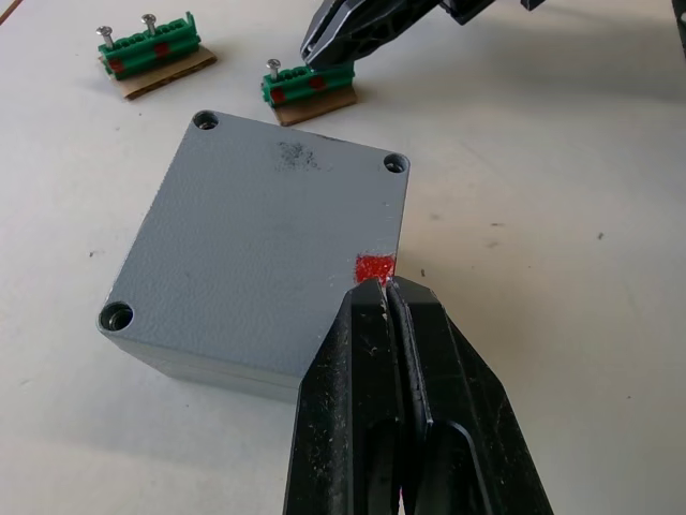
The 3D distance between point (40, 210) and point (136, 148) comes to 2 inches.
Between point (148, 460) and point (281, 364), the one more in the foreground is point (281, 364).
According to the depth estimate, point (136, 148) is 8 inches from the camera.
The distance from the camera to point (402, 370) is 3 inches.
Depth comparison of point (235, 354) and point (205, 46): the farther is point (205, 46).
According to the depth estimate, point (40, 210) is 7 inches from the camera.
